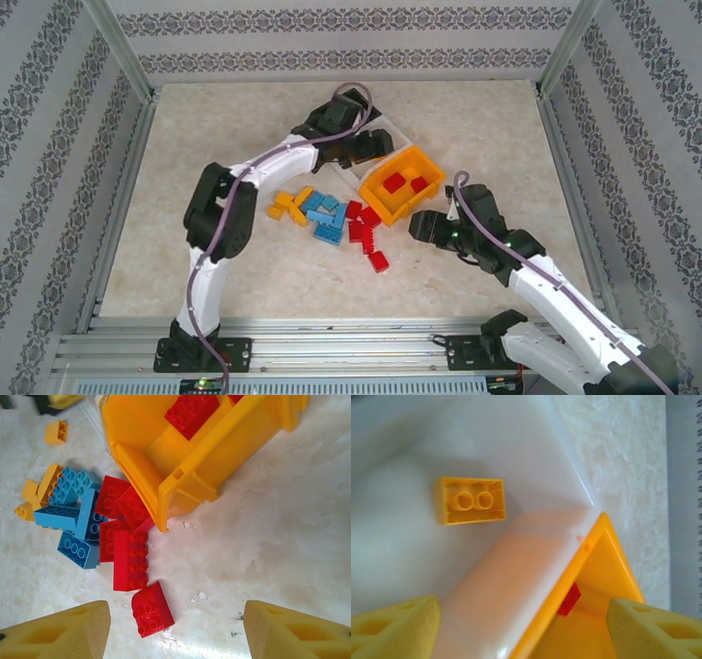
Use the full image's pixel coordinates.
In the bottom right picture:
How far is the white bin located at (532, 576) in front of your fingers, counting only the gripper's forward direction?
3.4 centimeters
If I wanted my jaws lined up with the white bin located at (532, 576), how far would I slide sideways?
right 0.5 centimeters
